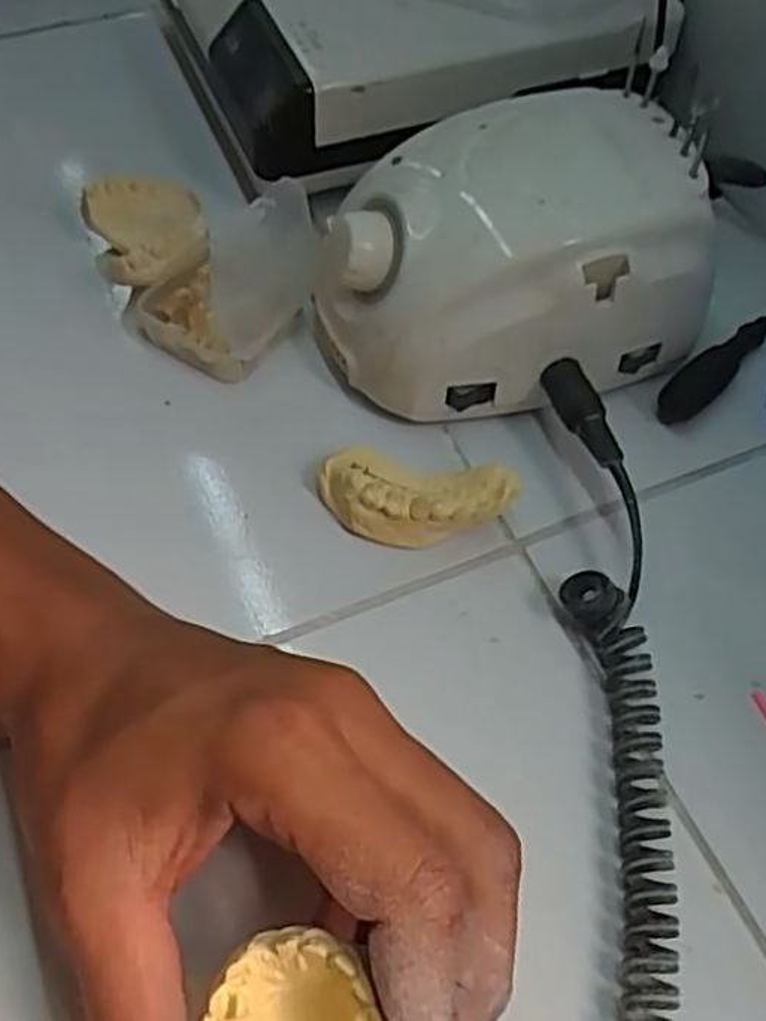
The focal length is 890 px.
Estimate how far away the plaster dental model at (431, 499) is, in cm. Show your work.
Edge pixels: (316, 473), (516, 497)
True size ~ 7.4 cm
Size in the image = sqrt((516 - 316)**2 + (497 - 473)**2) = 201 px
Distance from the camera = focal length * true size / size in the image = 890 * 7.4 / 201 = 32.8 cm
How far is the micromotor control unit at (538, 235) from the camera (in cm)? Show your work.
Edge pixels: (313, 298), (711, 298)
True size ~ 15.6 cm
Size in the image = 711 - 313 = 398 px
Distance from the camera = focal length * true size / size in the image = 890 * 15.6 / 398 = 34.9 cm
